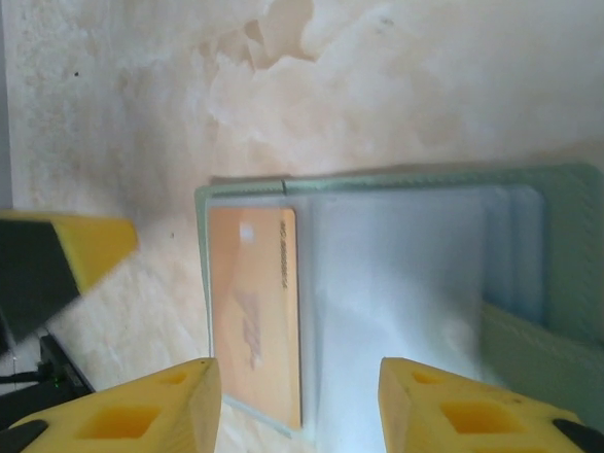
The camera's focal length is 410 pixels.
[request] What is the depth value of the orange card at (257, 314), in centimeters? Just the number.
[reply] 16.9
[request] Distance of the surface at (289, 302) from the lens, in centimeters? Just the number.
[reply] 15.8
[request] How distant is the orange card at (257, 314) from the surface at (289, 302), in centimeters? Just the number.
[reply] 1.9
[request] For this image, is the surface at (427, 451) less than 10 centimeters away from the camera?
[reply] Yes
